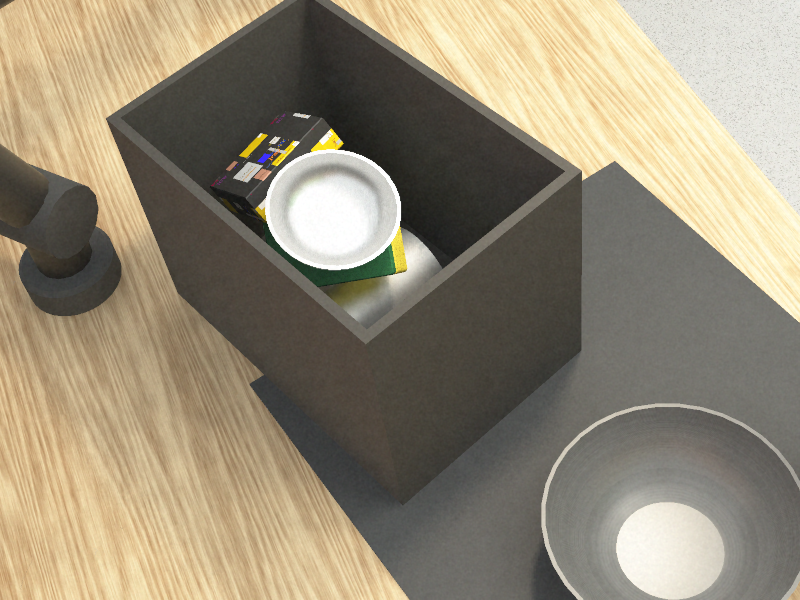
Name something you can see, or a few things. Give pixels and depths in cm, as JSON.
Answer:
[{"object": "bowl", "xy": [673, 509], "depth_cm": 96.4}]

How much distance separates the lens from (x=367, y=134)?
110.7 centimetres

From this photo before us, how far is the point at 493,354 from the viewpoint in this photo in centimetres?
95.5

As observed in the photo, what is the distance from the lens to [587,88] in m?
1.244

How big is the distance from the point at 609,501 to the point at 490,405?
0.116 metres

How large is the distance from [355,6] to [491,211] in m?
0.431

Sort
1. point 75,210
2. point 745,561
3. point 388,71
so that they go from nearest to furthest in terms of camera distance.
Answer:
point 745,561
point 388,71
point 75,210

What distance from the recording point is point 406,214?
114.8 centimetres

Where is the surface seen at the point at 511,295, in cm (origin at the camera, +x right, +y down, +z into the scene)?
(8.0, -0.3, 92.1)

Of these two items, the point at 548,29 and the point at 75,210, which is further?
the point at 548,29

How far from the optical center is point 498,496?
99.1cm

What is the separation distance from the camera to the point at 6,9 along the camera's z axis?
1.414m

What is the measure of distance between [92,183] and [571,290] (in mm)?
510

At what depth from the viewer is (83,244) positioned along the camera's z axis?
110.2 cm

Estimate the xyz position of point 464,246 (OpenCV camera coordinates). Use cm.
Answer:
(5.5, -4.5, 109.5)

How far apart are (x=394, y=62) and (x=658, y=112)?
338mm

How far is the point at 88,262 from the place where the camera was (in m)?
1.135

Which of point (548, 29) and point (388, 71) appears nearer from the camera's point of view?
point (388, 71)
